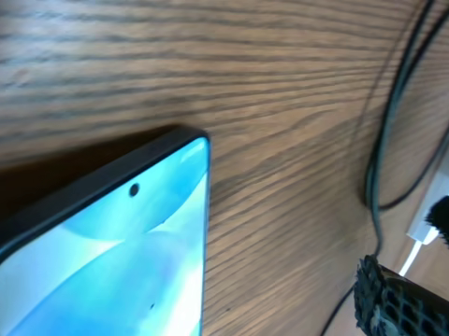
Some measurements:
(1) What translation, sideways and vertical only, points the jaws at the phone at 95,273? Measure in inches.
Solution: left by 1.2 in, then up by 0.5 in
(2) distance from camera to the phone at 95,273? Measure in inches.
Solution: 3.1 in
